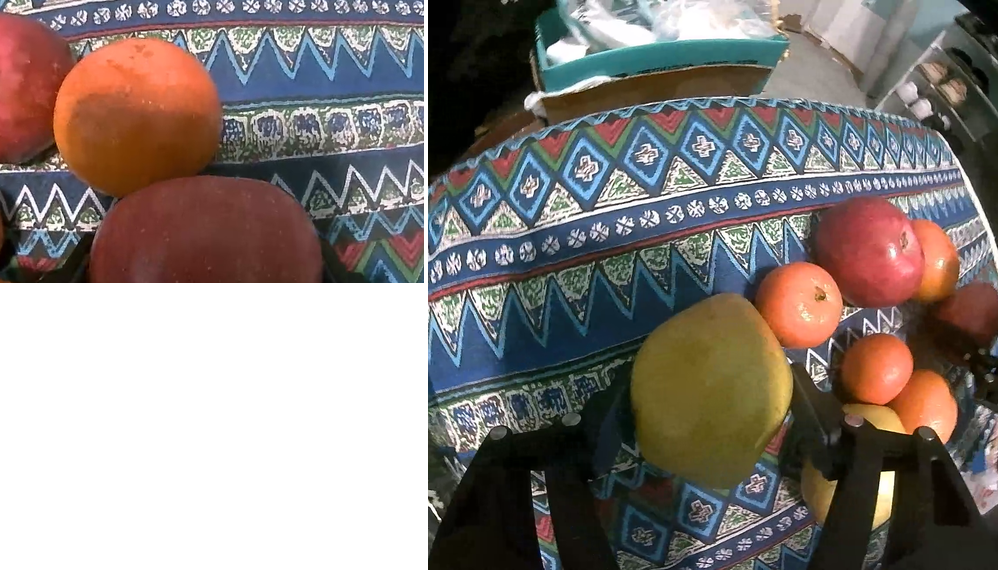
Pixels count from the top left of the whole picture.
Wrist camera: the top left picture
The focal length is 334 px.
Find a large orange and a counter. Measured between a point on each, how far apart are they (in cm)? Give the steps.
Large orange: pixel (137, 116), depth ~ 10.8 cm
Counter: pixel (406, 64), depth ~ 16.2 cm
Difference across the image ~ 14.5 cm
Depth difference = 16.2 - 10.8 = 5.4 cm
Straight-line distance = sqrt(difference across the image**2 + depth difference**2) = sqrt(14.5**2 + 5.4**2) = 15.5 cm
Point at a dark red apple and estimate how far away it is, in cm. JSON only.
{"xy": [206, 281], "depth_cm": 7.2}
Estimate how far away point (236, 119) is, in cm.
16.1
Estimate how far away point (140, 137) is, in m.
0.107
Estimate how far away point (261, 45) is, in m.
0.173
